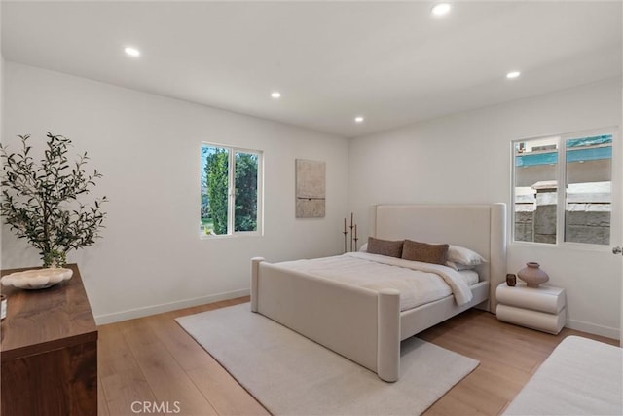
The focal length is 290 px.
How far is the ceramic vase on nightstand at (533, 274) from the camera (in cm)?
324.4
